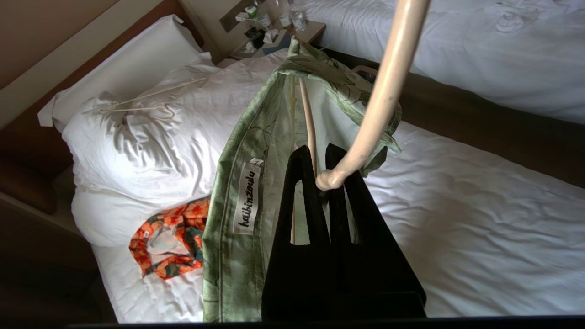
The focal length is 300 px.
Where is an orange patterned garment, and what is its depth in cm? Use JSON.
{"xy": [165, 242], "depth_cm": 105.3}
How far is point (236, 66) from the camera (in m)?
1.212
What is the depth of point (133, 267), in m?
1.133
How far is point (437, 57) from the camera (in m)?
1.321
